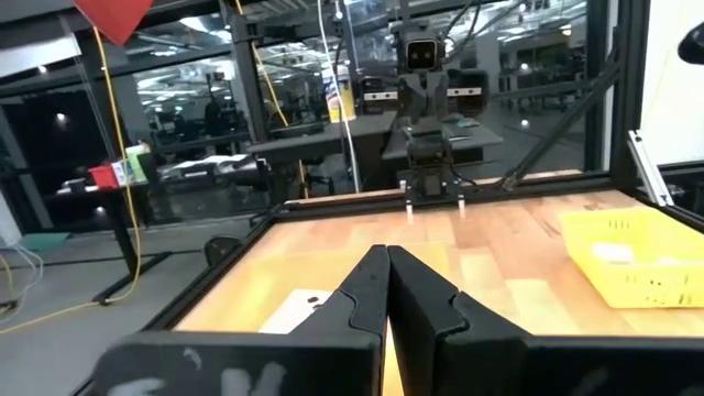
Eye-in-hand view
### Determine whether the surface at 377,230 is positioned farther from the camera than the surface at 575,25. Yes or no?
no

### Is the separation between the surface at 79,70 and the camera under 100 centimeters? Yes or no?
no

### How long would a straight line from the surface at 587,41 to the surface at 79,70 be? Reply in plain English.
Taking depth into account, the surface at 587,41 and the surface at 79,70 are 485 centimeters apart.

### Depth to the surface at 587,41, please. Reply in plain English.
Looking through the camera, the surface at 587,41 is about 305 centimeters away.

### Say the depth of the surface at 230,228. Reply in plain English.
Measured from the camera, the surface at 230,228 is 351 centimeters away.

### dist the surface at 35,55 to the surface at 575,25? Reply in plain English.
The surface at 35,55 and the surface at 575,25 are 502 centimeters apart.

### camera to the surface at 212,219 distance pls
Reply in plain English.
In this image, the depth of the surface at 212,219 is roughly 380 centimeters.

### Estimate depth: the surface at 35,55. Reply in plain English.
Looking through the camera, the surface at 35,55 is about 342 centimeters away.

